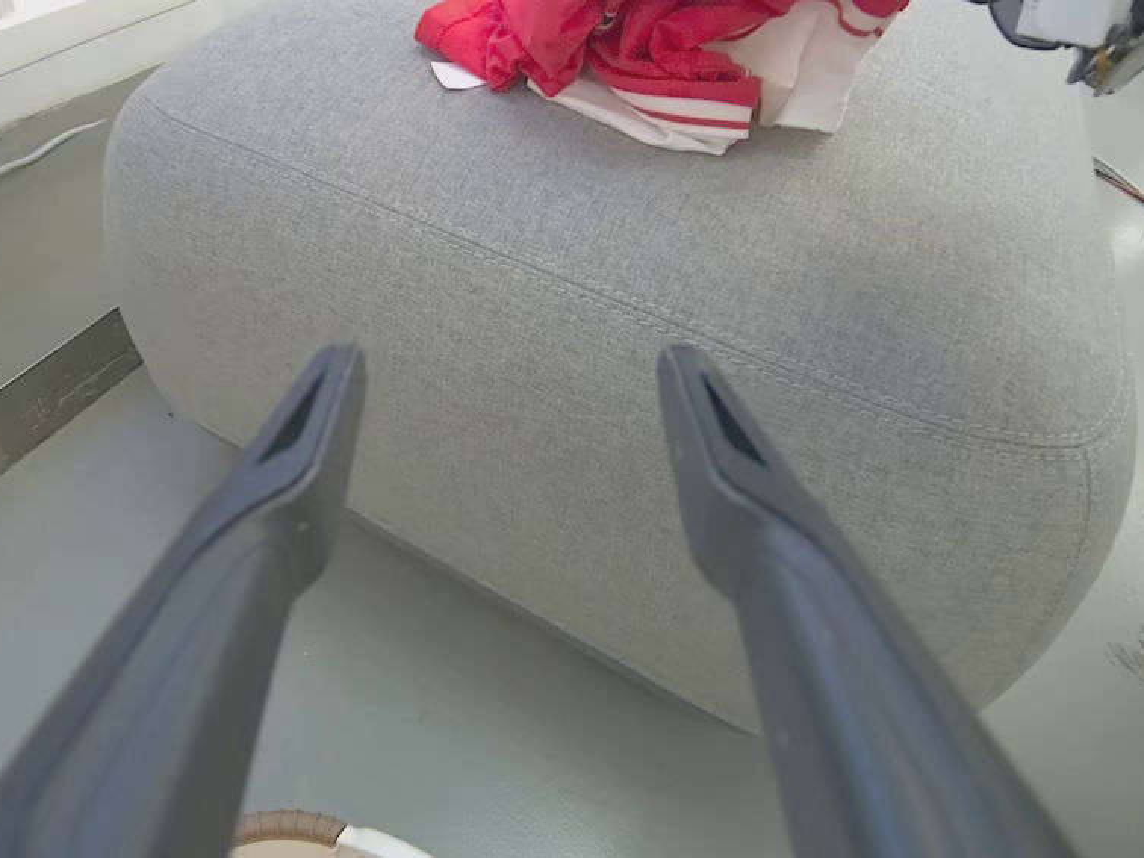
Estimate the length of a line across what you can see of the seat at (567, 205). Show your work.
Physical size ≈ 49.7 cm
Endpoints: (243, 18), (1121, 524)
Apparent size = √((1121 − 243)² + (524 − 18)²) = 1013 px
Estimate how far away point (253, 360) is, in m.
0.41
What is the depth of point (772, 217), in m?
0.32
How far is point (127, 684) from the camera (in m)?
0.06
